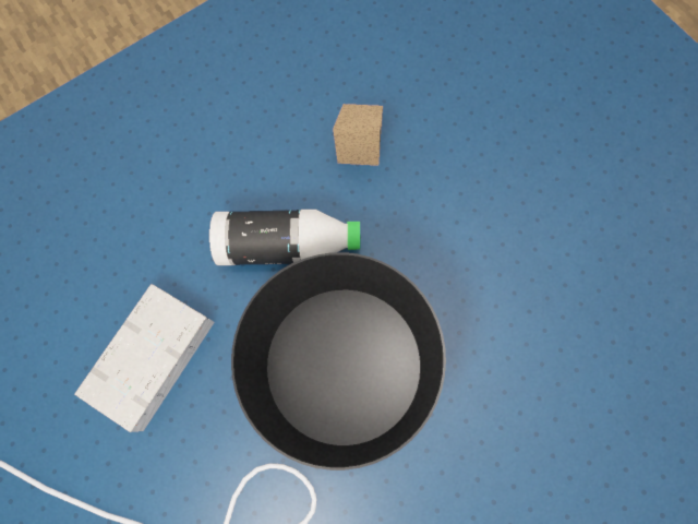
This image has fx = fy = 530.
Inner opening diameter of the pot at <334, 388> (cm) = 18.4
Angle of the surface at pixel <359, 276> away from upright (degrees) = 8
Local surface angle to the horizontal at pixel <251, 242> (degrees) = 29
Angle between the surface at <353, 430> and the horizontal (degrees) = 0
